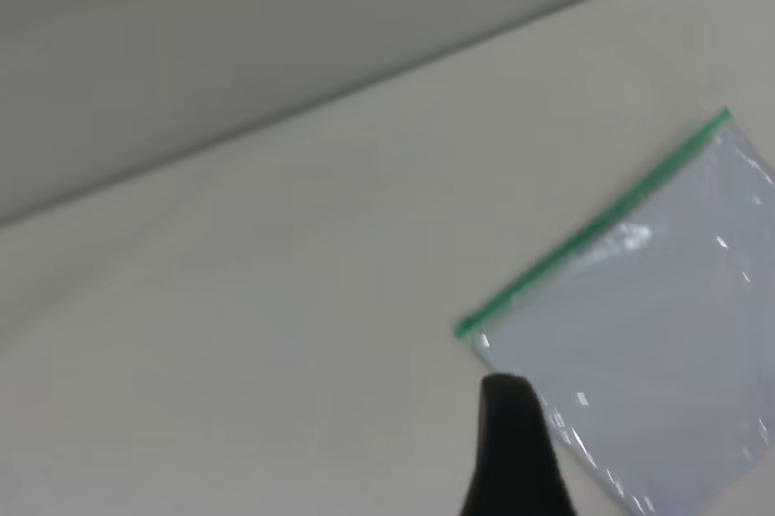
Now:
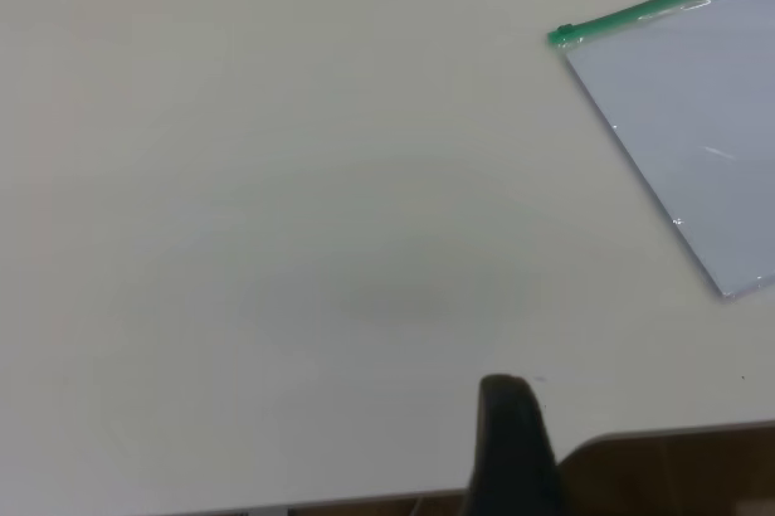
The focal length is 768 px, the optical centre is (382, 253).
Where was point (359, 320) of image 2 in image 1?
out of view
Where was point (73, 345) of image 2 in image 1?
out of view
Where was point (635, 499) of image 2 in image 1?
out of view
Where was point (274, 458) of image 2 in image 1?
out of view
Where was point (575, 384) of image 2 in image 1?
out of view
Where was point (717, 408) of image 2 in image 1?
out of view
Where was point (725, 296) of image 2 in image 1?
out of view
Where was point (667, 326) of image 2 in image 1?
out of view
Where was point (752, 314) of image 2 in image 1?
out of view
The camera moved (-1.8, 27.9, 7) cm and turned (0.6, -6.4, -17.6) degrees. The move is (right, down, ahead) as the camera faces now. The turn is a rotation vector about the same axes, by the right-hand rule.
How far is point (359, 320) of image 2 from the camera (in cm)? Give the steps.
In image 1: out of view, so can't triangulate
Estimated depth: about 49.5 cm
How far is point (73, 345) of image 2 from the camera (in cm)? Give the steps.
In image 1: out of view, so can't triangulate
Estimated depth: about 49.4 cm
